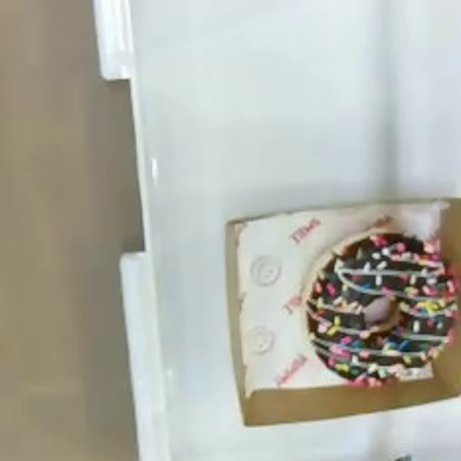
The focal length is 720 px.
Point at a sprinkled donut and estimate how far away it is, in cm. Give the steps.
Position in the image: (378, 301)
Endpoints: (310, 329), (456, 285)
Size in the image = √((456 - 310)² + (329 - 285)²) = 152 px
Physical size ≈ 9.1 cm
Distance = focal length · physical size / size in the image = 720 · 9.1 / 152 = 43.1 cm
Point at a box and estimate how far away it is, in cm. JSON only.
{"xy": [277, 252], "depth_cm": 41.1}
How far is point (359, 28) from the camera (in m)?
0.383
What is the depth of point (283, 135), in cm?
40.4
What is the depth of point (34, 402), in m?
0.463
